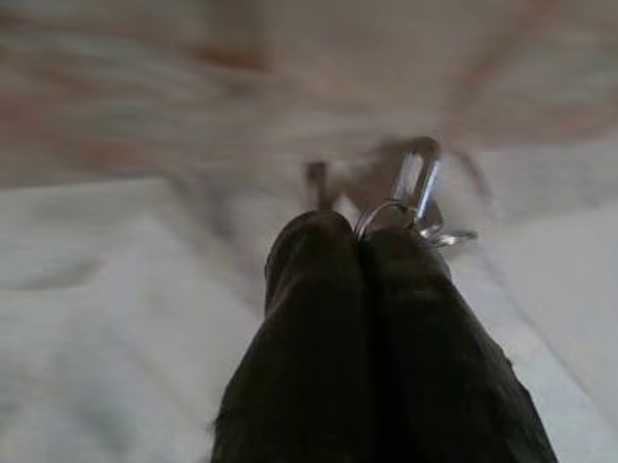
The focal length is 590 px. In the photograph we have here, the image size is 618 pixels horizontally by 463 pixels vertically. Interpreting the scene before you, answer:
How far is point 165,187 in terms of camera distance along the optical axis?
683 mm

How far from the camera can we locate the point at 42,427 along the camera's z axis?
0.642 m

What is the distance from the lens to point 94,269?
0.665 m

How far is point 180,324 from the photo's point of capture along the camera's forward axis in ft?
2.180

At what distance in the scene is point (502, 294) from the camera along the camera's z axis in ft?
2.322

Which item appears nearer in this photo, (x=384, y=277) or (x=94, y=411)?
(x=384, y=277)

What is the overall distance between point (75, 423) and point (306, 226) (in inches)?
25.40

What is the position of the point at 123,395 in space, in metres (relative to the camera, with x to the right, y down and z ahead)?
(-0.204, 0.179, 0.651)

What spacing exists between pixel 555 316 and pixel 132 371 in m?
0.504

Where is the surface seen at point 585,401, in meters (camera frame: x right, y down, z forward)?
(0.337, 0.207, 0.714)

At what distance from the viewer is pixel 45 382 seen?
647 mm

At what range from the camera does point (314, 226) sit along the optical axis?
86 mm

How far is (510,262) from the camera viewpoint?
0.714 m

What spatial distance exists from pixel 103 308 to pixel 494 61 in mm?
528

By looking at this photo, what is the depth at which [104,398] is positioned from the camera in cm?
64.9

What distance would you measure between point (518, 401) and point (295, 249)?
0.035m

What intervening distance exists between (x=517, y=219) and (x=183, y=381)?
1.451ft

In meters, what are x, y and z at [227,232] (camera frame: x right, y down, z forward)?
(-0.095, 0.000, 0.680)

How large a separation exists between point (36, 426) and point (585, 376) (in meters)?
0.638
